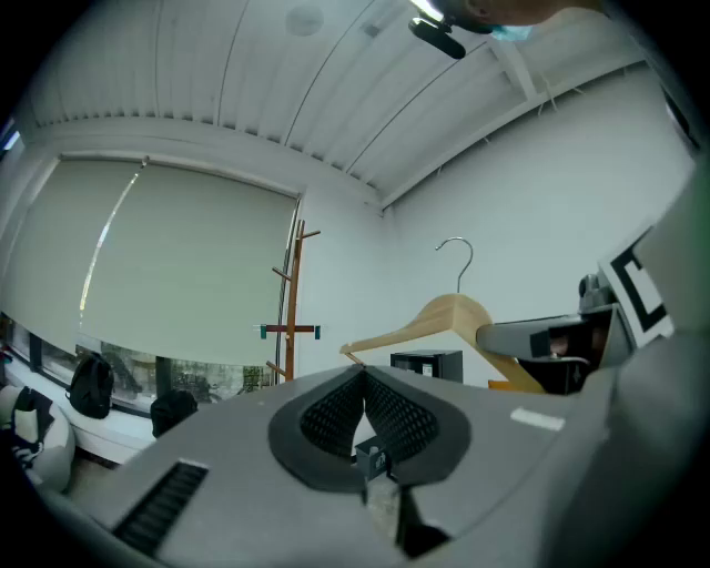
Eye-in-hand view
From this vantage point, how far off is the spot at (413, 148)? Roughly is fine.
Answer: Looks like 138 cm.
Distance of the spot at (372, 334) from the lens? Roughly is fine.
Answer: The spot at (372, 334) sits about 147 cm away.
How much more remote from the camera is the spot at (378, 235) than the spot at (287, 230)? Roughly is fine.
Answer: The spot at (378, 235) sits 38 cm further back.
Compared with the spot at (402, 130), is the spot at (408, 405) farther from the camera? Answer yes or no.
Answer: No
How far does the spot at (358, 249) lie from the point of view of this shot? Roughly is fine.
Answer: Roughly 165 cm from the viewpoint.
